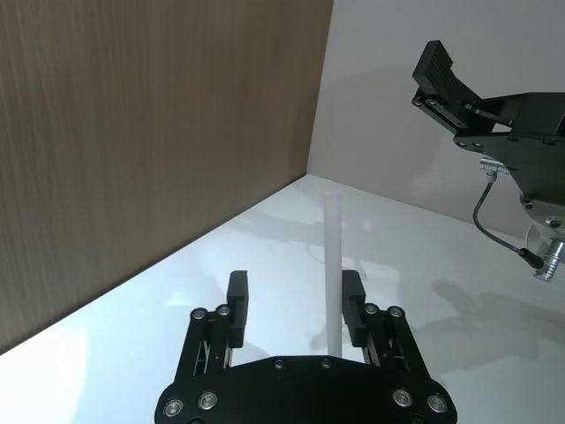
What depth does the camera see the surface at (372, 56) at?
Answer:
651 mm
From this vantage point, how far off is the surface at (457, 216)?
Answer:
693 mm
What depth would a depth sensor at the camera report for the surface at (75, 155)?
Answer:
301 mm
